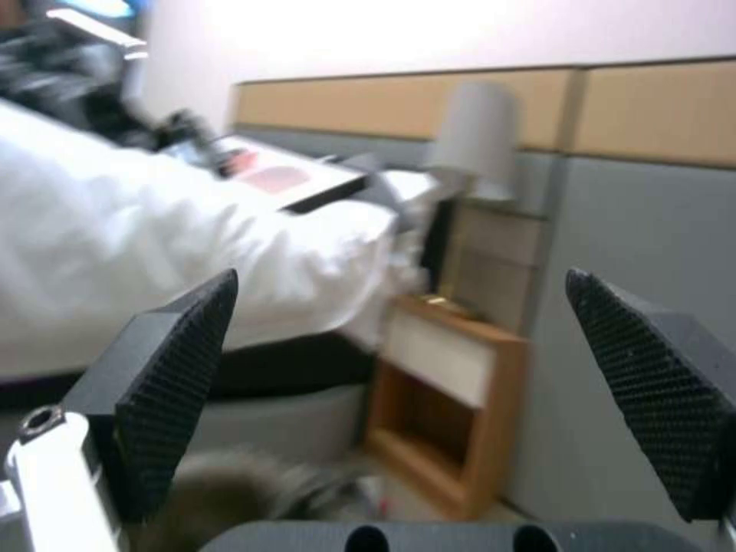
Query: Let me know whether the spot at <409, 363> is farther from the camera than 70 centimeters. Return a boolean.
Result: true
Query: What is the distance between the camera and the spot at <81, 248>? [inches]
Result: About 21.5 inches.
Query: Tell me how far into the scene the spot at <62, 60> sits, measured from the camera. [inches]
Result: 41.3 inches from the camera.
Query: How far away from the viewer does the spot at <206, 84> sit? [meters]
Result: It's about 2.730 meters away.
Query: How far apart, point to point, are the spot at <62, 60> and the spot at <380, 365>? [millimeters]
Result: I'd say 1146 millimeters.
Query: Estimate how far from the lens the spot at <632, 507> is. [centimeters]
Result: Somewhere near 101.3 centimeters.
